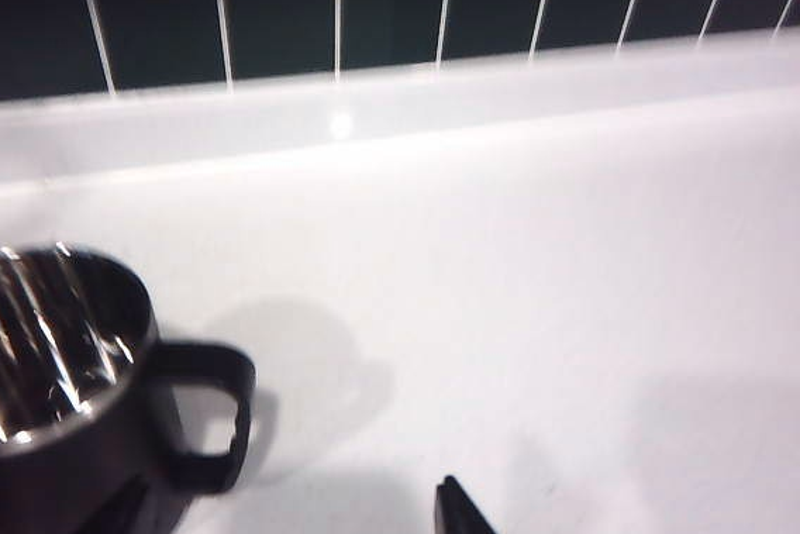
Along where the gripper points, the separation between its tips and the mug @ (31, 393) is 11.7 cm.
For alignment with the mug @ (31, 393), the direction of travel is left.
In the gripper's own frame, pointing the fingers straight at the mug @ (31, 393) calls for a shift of 11.8 cm to the left and 9.4 cm down.
